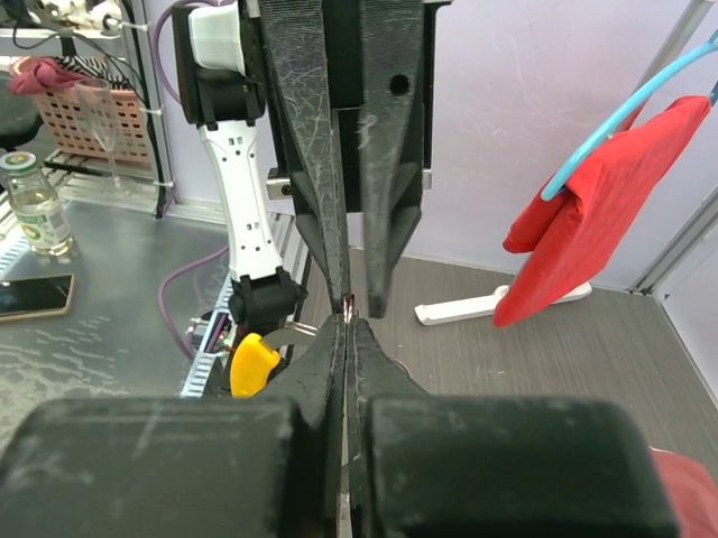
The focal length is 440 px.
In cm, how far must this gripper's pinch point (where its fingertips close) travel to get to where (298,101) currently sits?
8.0

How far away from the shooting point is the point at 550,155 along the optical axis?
762mm

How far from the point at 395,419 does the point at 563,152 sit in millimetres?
838

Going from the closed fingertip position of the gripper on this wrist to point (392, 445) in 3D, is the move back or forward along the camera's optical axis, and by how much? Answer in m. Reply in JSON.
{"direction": "back", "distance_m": 0.116}

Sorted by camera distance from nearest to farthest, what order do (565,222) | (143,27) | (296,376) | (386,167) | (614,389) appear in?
(296,376) → (386,167) → (565,222) → (143,27) → (614,389)

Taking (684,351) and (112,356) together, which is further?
(684,351)

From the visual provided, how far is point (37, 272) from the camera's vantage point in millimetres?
703

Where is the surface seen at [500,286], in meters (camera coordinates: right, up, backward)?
(0.286, -0.024, -0.851)

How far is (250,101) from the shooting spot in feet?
1.693

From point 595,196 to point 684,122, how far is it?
0.607 feet

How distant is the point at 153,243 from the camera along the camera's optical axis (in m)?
0.792

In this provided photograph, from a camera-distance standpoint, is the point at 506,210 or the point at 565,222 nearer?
the point at 565,222

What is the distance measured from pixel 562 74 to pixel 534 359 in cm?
45.4

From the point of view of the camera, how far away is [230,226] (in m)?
0.553

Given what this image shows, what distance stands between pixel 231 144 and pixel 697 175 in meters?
0.786

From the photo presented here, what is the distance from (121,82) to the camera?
2.587 ft

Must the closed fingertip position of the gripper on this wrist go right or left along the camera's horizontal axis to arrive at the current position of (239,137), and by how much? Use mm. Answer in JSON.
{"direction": "left", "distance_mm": 133}

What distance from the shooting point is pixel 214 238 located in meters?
0.827

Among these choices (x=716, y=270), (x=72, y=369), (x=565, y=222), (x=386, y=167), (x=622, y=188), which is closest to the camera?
(x=386, y=167)

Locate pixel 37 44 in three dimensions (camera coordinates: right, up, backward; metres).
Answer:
(-0.448, 0.326, -0.619)

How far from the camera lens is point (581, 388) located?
2.318 feet

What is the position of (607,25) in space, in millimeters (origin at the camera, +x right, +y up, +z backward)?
(361, 353, -618)

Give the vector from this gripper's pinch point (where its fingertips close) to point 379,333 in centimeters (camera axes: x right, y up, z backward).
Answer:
(4.6, -8.0, -57.5)

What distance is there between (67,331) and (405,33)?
674 mm

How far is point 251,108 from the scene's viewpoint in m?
0.519

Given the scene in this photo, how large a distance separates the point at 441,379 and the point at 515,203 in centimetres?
37.7

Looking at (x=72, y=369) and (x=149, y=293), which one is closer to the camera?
(x=72, y=369)
